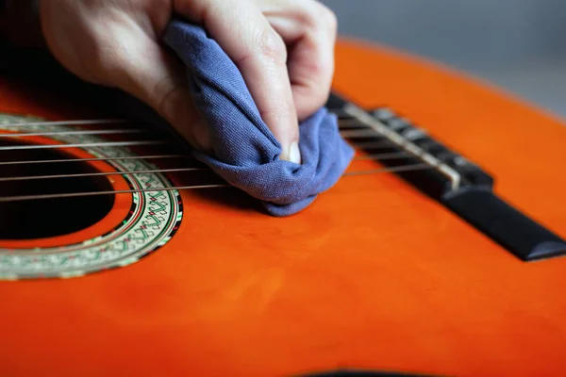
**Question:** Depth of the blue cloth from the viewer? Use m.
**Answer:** 0.475 m

